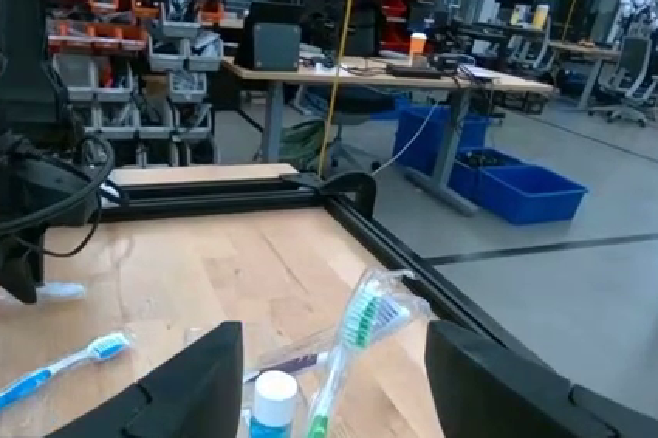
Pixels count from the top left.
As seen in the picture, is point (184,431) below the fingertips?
yes

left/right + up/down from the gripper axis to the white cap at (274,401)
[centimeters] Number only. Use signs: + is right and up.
[-1.6, -10.6]

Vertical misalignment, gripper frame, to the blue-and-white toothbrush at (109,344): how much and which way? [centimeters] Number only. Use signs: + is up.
-15.6

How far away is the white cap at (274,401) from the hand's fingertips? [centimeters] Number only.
16.0

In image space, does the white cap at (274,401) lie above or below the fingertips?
below

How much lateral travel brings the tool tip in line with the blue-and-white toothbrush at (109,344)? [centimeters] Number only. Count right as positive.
-15.5

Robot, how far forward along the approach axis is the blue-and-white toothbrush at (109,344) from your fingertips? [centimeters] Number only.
26.0

